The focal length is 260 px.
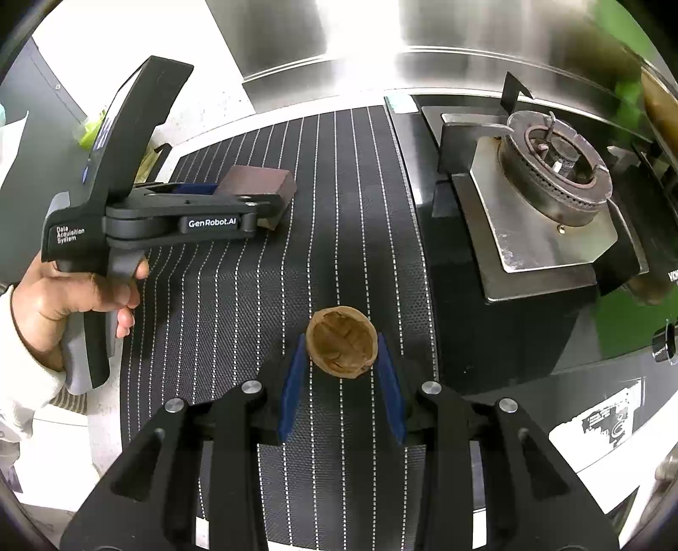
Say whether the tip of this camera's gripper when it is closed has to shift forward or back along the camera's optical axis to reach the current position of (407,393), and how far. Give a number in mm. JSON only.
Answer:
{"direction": "back", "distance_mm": 53}

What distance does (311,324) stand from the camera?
4.86 inches

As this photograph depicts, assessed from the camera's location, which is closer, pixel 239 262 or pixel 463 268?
pixel 463 268

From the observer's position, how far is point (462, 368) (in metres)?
0.143

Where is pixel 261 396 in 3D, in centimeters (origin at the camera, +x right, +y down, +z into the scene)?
(-2.4, 3.8, 7.2)

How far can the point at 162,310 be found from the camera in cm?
20.8

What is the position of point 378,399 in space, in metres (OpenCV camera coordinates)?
(0.025, 0.078, 0.150)

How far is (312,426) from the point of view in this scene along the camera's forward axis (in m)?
0.149

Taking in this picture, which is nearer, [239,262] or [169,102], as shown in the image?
[169,102]

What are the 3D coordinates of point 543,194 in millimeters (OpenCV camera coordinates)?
(158, -62, 149)

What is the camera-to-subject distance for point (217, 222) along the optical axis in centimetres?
12.7

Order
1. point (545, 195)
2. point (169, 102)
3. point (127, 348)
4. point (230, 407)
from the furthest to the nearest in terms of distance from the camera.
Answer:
1. point (127, 348)
2. point (545, 195)
3. point (169, 102)
4. point (230, 407)

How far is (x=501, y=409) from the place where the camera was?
0.060 metres

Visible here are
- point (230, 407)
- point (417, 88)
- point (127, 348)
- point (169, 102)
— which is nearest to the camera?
point (230, 407)

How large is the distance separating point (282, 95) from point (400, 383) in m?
0.361

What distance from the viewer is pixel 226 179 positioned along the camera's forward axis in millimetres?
220

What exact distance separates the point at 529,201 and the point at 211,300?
27.8 centimetres

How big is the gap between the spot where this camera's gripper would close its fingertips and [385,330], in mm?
46

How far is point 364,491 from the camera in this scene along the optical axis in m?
0.125

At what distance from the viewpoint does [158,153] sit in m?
0.327

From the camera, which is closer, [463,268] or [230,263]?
[463,268]

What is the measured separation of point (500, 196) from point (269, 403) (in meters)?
0.210

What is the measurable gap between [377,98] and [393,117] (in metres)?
0.060

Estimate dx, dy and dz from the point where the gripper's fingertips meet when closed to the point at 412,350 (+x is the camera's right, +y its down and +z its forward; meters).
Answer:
(0.046, 0.012, 0.028)

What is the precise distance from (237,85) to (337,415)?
389mm

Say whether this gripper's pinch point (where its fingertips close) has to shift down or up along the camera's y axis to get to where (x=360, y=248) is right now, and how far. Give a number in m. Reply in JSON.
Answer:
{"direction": "up", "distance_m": 0.056}

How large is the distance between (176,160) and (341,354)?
14.94 inches
